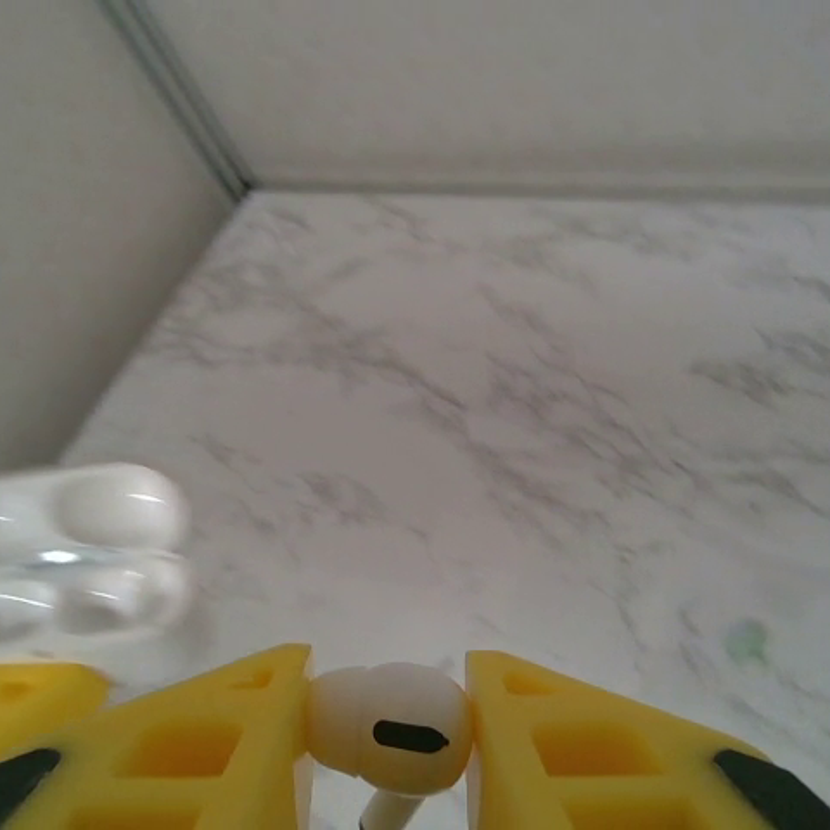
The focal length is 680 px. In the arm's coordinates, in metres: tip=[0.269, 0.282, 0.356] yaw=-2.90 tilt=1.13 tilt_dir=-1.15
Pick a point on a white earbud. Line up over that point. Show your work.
White earbud: at (389, 735)
Spot straight below the gripper: (388, 679)
Error right in the picture ≈ 0.004 m
Error up in the picture ≈ -0.009 m
Picture right, in the arm's axes = (cos(yaw), sin(yaw)) = (cos(-2.90), sin(-2.90)) = (-0.971, -0.239)
Picture up, in the arm's axes = (-sin(yaw), cos(yaw)) = (0.239, -0.971)
Move = error right · picture right + error up · picture up = 0.004 · (-0.971, -0.239) + (-0.009) · (0.239, -0.971) = (-0.006, 0.008) m
New position = tip + move = (0.269, 0.282) + (-0.006, 0.008) = (0.263, 0.290) m
Distance to move = √((-0.006)² + 0.008²) = 0.010 m
Lined up already (within 0.02 m)? 0.010 < 0.02, so yes
